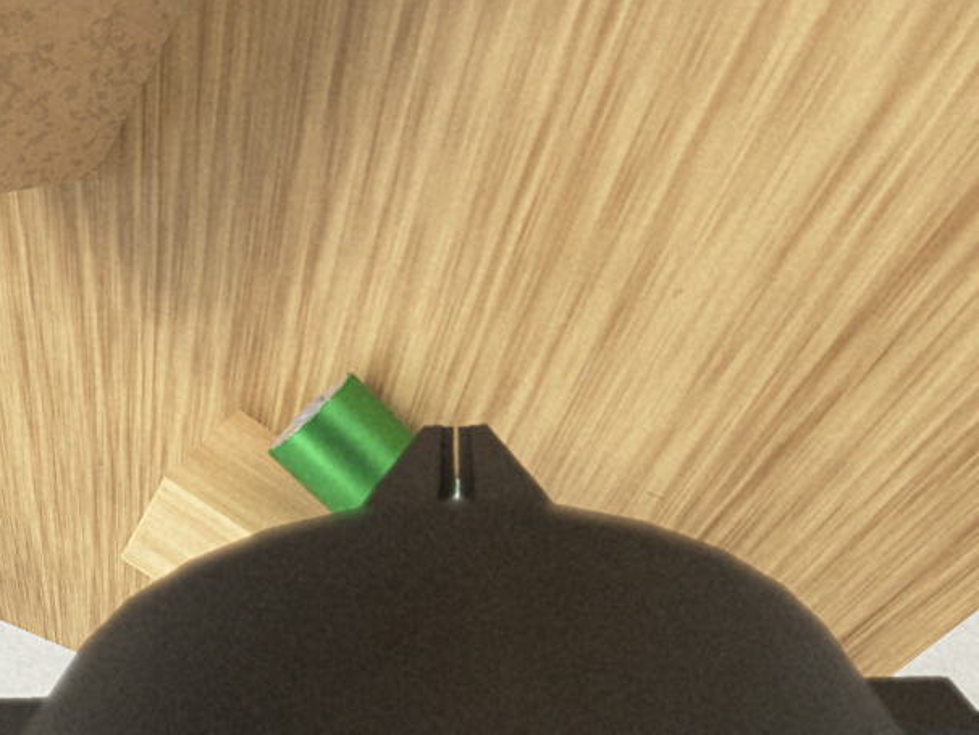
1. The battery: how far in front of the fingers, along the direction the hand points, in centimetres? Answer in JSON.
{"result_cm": 2.7}
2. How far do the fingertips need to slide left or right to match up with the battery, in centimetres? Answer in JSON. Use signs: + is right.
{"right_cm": -3.0}
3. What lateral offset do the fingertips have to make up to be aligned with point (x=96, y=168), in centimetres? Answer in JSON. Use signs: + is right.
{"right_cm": -10.2}
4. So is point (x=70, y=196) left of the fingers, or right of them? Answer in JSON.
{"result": "left"}
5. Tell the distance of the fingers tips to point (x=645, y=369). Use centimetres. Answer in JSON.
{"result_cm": 6.5}
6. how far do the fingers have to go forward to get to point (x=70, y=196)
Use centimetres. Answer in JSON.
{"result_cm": 7.5}
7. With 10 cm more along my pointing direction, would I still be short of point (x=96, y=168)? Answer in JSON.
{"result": false}
